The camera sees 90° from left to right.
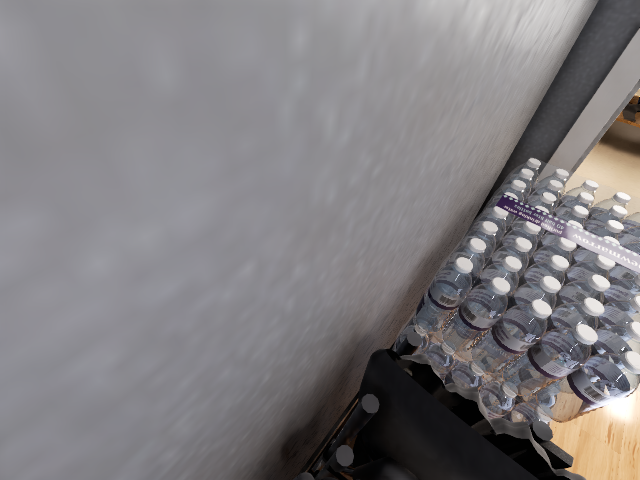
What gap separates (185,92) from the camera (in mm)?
83

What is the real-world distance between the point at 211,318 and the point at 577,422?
1.514m

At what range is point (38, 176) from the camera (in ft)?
0.222

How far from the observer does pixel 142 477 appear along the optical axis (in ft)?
0.576

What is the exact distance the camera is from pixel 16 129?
0.200ft

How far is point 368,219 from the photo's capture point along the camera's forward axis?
248 millimetres

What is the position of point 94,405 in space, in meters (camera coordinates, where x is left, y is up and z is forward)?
(0.083, -0.061, 0.117)

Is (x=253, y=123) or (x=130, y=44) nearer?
(x=130, y=44)

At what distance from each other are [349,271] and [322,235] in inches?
3.64

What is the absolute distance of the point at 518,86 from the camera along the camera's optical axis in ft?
1.512

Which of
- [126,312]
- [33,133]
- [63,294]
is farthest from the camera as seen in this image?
[126,312]

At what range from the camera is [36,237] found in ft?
0.240

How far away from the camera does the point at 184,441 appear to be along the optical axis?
0.194 meters

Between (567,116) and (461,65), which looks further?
(567,116)

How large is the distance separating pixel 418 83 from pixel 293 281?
142 millimetres

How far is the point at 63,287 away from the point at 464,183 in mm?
559

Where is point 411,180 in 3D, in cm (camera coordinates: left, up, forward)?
(-8.2, 5.3, 28.4)

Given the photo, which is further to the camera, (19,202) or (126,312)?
(126,312)

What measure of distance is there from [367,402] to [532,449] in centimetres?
20.9

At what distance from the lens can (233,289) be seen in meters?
0.149

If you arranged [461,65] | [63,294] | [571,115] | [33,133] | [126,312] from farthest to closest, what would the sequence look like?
[571,115]
[461,65]
[126,312]
[63,294]
[33,133]

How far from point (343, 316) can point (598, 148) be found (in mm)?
3166

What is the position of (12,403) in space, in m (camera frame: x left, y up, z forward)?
(0.087, -0.046, 0.090)
